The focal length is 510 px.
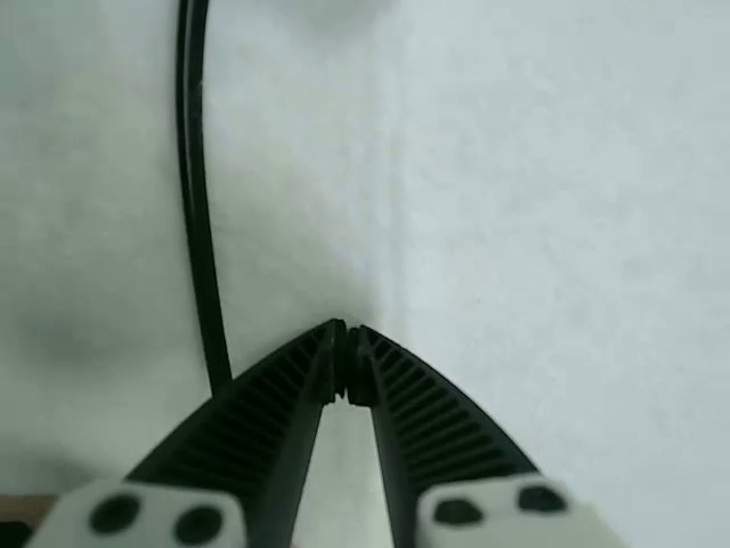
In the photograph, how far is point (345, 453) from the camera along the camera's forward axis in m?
0.136

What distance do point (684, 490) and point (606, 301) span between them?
2.75 inches

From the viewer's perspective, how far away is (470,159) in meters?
0.111

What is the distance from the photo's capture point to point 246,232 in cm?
11.2

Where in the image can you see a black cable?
(195,206)

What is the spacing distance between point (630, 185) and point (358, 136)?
0.205 feet

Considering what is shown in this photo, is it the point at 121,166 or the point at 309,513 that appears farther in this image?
the point at 309,513

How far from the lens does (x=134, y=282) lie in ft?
0.376

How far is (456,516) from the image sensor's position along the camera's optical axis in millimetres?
73

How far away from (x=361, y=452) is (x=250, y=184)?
0.247ft

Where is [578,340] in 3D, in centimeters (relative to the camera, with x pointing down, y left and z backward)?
(1.7, -5.1, -12.9)

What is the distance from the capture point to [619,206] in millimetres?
118

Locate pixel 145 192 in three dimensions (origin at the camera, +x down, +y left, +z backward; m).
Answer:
(-0.017, 0.048, -0.108)

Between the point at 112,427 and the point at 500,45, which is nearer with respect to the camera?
the point at 500,45

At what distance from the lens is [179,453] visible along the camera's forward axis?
86 mm

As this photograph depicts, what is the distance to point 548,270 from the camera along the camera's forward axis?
0.400 feet

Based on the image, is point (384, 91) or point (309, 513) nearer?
point (384, 91)

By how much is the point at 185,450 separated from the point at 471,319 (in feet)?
0.228
